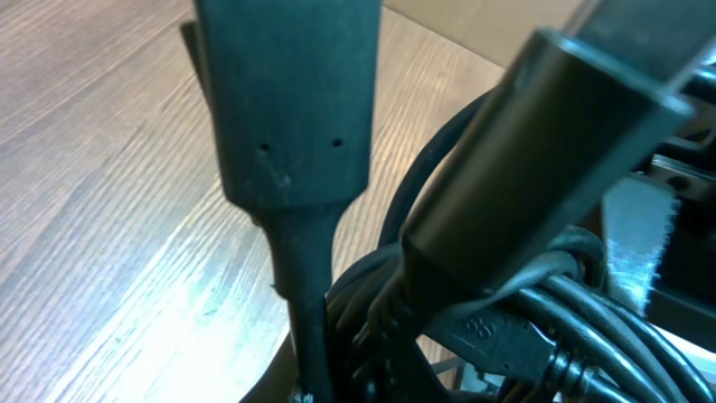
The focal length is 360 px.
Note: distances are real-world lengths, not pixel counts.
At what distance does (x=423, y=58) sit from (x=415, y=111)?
14.6 cm

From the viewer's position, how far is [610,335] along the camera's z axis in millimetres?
87

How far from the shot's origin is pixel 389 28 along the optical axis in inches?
28.09

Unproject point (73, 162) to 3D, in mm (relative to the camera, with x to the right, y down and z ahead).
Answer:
(-333, -46, 419)

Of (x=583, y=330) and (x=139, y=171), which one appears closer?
(x=583, y=330)

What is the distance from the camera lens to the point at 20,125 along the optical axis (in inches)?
16.65

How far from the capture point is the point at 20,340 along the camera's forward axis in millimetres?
330

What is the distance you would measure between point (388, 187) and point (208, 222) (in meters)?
0.246

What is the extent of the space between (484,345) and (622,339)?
0.032 metres

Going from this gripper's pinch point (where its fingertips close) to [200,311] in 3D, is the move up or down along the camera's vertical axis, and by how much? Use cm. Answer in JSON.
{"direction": "down", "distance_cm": 8.2}

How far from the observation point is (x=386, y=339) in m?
0.073

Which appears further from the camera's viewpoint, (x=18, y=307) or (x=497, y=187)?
(x=18, y=307)

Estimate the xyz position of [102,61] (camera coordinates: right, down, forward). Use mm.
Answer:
(-354, -194, 496)

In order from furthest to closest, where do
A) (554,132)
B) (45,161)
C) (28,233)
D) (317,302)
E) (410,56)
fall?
(410,56), (45,161), (28,233), (317,302), (554,132)

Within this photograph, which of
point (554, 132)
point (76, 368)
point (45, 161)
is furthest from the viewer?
point (45, 161)

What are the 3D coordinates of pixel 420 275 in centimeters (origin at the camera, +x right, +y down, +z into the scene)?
(1.1, 1.4, 6.8)

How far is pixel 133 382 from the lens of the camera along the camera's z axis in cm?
33.8

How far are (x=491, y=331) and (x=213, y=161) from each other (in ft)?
1.474

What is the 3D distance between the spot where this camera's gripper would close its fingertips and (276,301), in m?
0.337

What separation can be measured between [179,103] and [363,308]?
1.676 ft

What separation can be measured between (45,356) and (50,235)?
0.122 m

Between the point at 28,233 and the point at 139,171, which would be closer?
the point at 28,233

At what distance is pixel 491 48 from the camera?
29.06 inches

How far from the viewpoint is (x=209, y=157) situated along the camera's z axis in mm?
472

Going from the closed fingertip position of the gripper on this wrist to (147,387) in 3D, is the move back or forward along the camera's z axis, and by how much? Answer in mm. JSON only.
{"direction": "forward", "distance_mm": 243}

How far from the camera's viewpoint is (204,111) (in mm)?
505

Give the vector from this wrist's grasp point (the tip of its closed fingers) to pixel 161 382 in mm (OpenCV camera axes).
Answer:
(-188, 138, 249)
